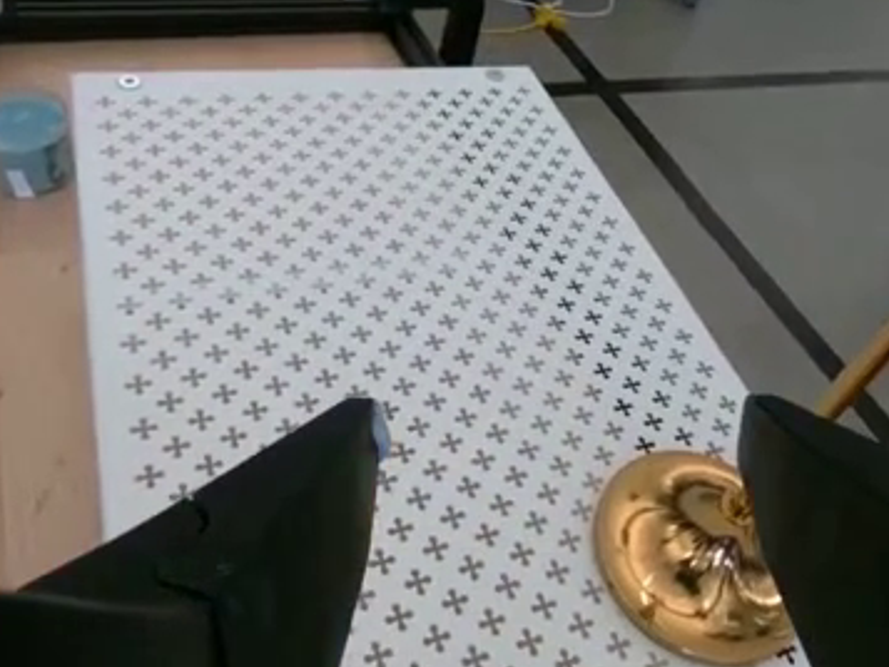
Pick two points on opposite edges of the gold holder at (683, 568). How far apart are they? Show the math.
Physical size ≈ 6.3 cm
Opposite edges: (649, 457), (717, 662)
Size in pixels = √((717 − 649)² + (662 − 457)²) = 216 px
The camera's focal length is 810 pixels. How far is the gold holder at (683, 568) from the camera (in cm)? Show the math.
Depth = focal length × physical size / size in pixels = 810 × 6.3 / 216 = 23.6 cm
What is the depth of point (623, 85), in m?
2.391
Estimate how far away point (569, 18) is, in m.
2.620
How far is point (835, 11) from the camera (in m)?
3.130
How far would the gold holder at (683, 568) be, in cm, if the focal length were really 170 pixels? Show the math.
Depth = focal length × physical size / size in pixels = 170 × 6.3 / 216 = 5.0 cm
